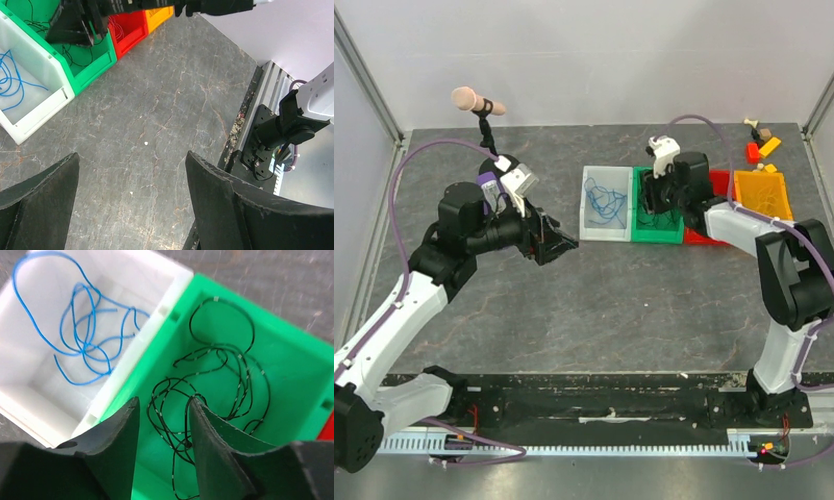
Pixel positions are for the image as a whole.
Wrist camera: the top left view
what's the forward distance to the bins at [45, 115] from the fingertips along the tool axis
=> Still 16.1 centimetres.
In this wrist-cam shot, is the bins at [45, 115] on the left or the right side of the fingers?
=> Left, I think.
